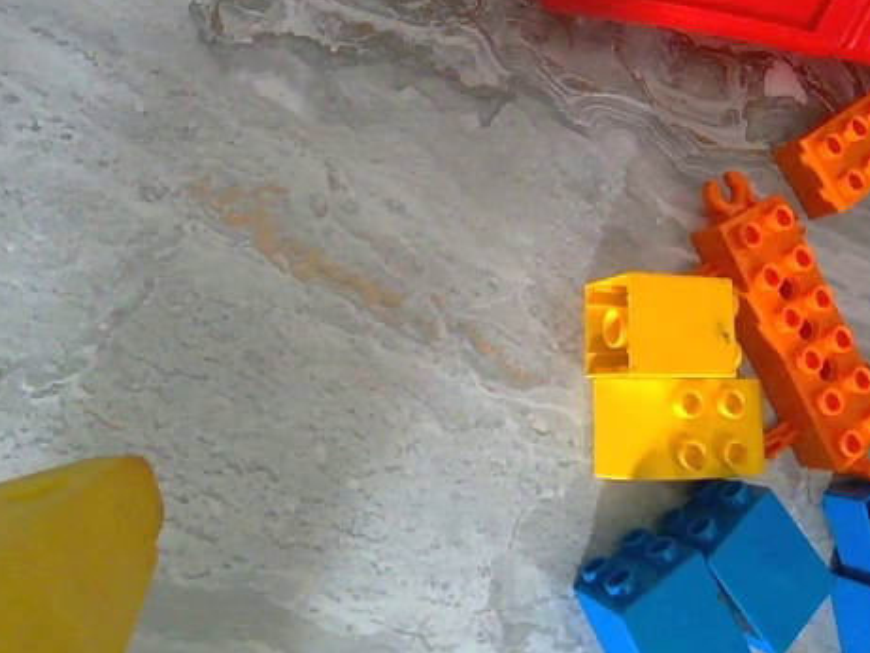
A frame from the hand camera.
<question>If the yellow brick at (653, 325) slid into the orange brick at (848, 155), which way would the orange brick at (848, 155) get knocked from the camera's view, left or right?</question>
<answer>right</answer>
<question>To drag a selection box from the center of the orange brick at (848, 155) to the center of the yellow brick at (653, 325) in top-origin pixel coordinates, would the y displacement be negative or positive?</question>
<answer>positive</answer>
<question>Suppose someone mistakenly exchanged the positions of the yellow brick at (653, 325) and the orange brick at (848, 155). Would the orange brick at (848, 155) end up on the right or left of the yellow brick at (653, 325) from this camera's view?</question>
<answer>left</answer>
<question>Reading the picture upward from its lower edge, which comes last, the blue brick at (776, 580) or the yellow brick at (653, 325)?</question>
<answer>the yellow brick</answer>
